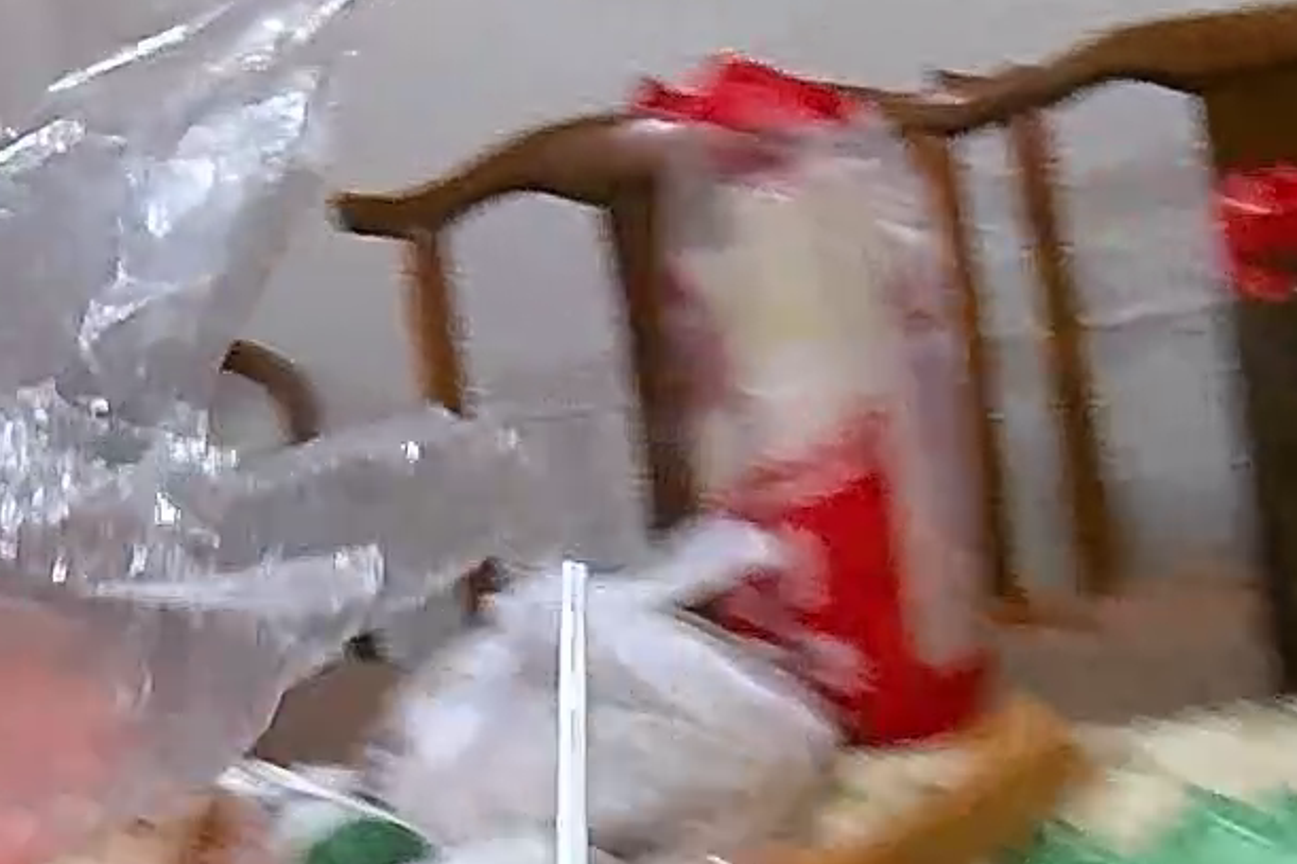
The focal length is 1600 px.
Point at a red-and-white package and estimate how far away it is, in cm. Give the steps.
Location: (818, 330)
Edges: (778, 70), (878, 744)
Apparent size = √((878 − 778)² + (744 − 70)²) = 681 px
Physical size ≈ 23.1 cm
Depth = focal length × physical size ÷ apparent size = 1600 × 23.1 ÷ 681 = 54.3 cm
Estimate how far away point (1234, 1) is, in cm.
123.2
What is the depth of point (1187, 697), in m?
0.53
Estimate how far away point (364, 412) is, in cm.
154.3
